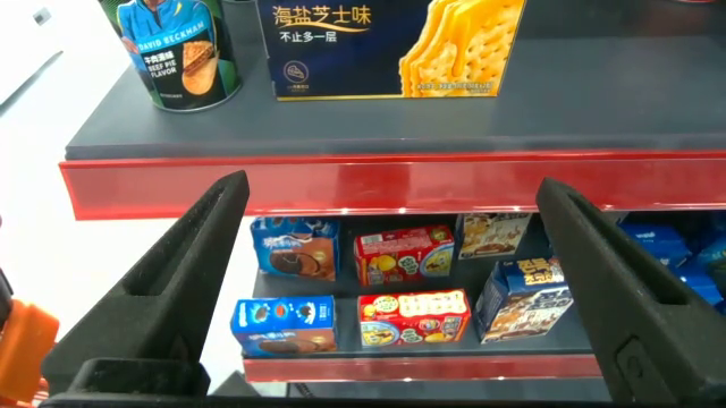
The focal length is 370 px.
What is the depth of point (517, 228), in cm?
62.7
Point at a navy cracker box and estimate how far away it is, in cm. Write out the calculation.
Location: (356, 49)
Opposite edges: (267, 49), (509, 49)
Size in pixels = 509 − 267 = 242 px
Physical size ≈ 17.3 cm
Depth = focal length × physical size ÷ size in pixels = 370 × 17.3 ÷ 242 = 26.5 cm
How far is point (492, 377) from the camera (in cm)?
59.4
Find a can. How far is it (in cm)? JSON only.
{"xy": [172, 33], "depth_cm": 23.7}
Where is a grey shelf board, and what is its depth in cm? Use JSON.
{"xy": [614, 85], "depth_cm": 30.7}
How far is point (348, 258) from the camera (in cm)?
67.0
